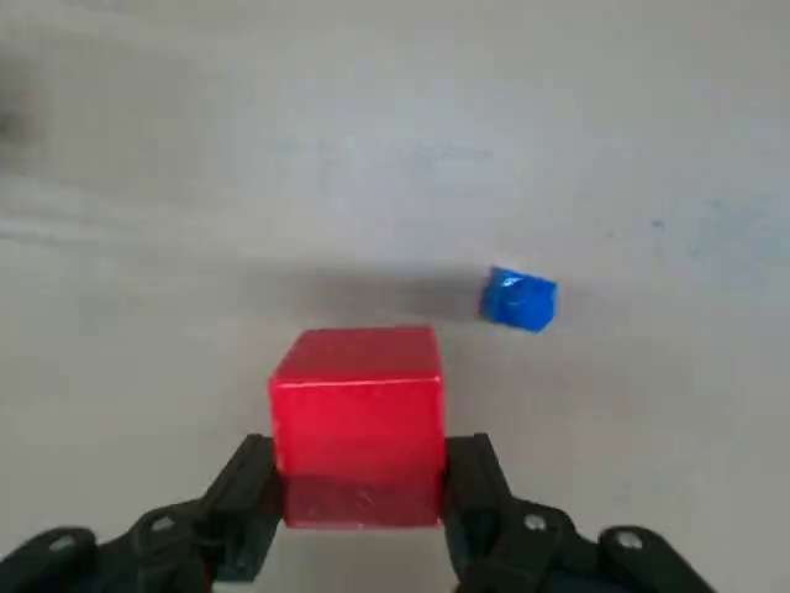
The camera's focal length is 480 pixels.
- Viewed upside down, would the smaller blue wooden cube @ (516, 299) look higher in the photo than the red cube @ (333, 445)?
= no
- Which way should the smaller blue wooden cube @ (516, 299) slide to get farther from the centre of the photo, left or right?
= right
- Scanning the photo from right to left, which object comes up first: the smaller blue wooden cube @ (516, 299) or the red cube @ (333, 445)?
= the smaller blue wooden cube
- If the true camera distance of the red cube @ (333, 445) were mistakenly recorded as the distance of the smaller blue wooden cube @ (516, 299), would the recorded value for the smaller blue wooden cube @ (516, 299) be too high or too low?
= too low
